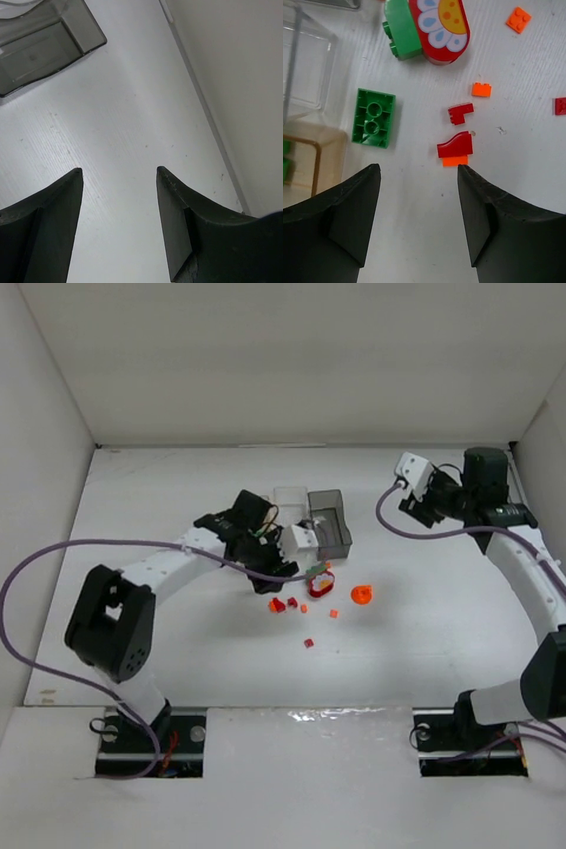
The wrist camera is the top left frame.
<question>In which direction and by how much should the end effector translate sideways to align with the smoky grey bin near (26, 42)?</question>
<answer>0.136m to the left.</answer>
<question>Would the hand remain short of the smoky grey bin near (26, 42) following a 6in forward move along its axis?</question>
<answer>yes</answer>
